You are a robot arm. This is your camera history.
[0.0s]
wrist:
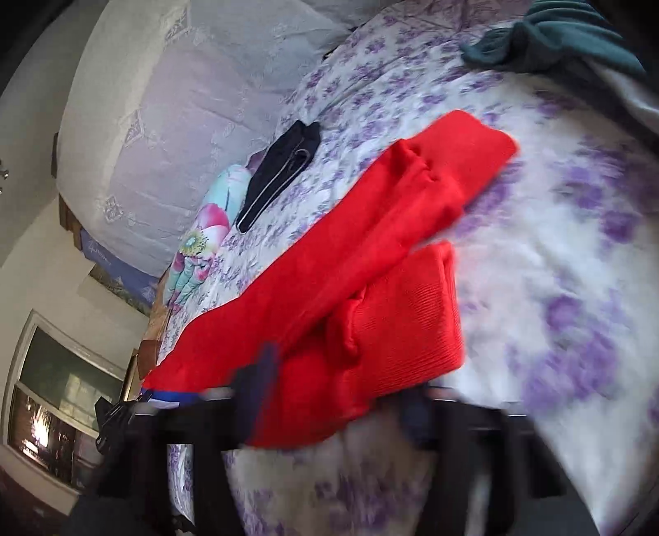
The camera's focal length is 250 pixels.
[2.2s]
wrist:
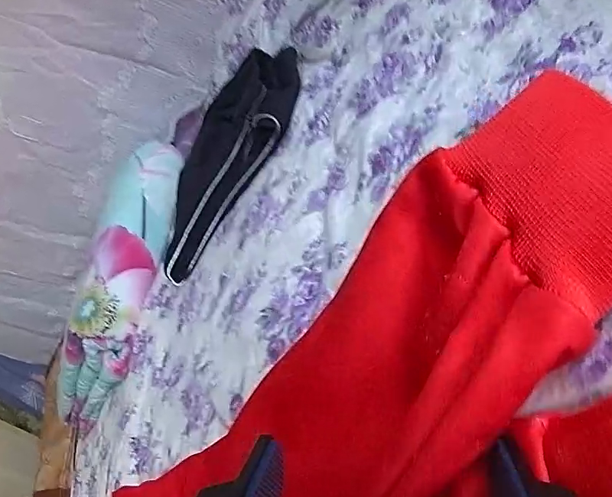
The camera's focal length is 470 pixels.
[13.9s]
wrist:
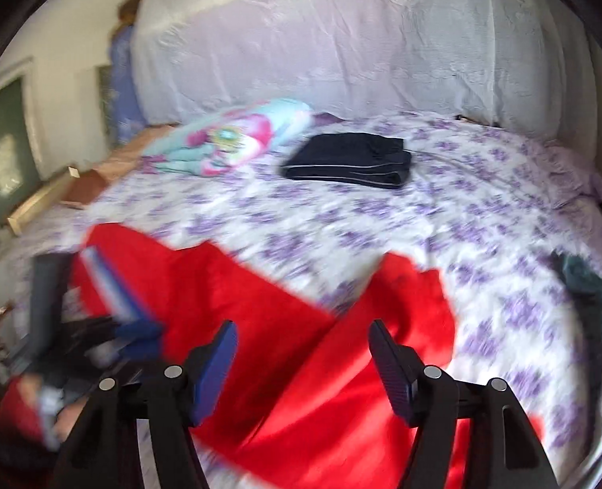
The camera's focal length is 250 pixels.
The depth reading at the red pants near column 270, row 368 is 17.6 cm.
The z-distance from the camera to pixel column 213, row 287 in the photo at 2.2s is 44.6 cm.
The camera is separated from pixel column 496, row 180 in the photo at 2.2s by 12.9 cm.
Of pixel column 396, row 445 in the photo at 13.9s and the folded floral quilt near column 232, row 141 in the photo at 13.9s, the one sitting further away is the folded floral quilt near column 232, row 141 in the photo at 13.9s.
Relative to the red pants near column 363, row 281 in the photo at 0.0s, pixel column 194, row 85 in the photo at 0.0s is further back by 42.8 cm.
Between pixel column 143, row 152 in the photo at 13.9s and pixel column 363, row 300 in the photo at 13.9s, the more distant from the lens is pixel column 143, row 152 in the photo at 13.9s.
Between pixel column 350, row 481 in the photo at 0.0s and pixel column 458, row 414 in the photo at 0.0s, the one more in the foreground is pixel column 458, row 414 in the photo at 0.0s.
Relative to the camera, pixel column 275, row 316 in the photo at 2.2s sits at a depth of 27.8 cm.
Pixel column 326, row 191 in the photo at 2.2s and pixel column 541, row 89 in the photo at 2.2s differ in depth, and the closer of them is pixel column 541, row 89 in the photo at 2.2s.
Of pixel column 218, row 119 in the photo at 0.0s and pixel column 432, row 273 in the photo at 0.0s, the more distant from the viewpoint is pixel column 218, row 119 in the photo at 0.0s.
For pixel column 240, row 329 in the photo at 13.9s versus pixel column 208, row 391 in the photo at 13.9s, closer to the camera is pixel column 208, row 391 in the photo at 13.9s.
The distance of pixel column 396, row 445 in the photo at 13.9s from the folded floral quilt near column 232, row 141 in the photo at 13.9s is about 57.8 cm.
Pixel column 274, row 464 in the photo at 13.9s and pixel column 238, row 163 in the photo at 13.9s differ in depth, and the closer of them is pixel column 274, row 464 in the photo at 13.9s.
